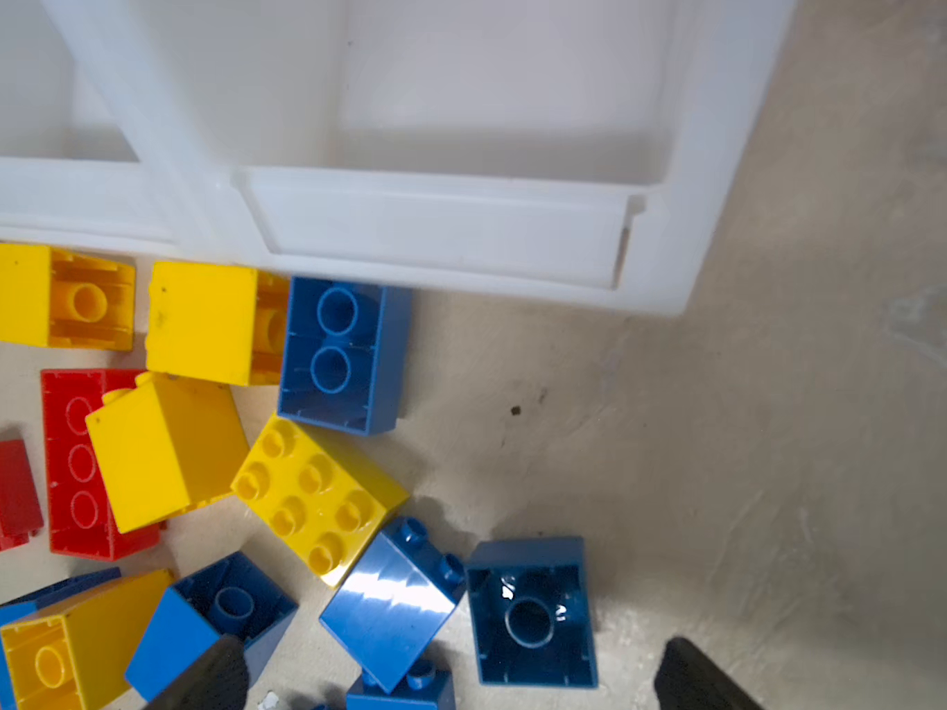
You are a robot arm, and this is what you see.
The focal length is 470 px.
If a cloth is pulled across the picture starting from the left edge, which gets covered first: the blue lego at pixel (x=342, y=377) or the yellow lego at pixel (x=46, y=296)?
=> The yellow lego
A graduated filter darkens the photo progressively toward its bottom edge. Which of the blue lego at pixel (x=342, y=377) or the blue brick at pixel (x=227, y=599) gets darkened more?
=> The blue brick
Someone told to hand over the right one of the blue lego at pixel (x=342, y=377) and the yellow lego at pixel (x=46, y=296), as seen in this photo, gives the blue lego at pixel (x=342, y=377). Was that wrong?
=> No
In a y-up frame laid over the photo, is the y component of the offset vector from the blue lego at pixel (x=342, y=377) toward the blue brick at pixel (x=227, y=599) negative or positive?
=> Negative
